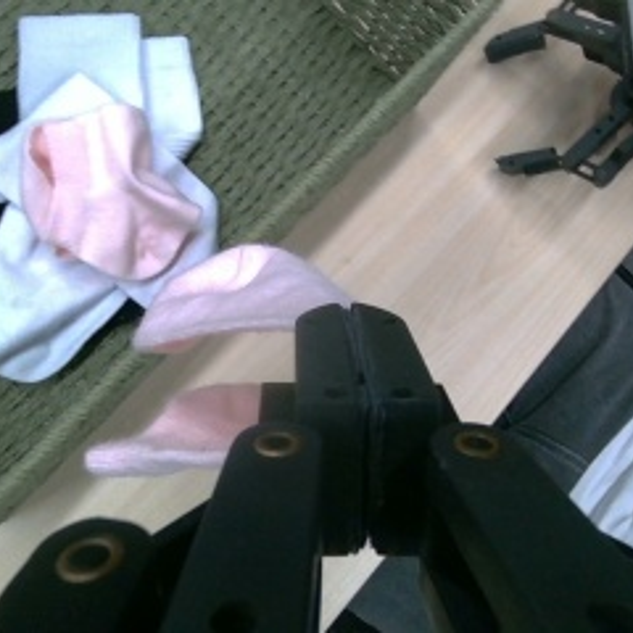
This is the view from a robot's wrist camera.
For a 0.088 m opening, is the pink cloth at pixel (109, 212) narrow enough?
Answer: yes
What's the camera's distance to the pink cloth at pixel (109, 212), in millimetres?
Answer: 293 mm
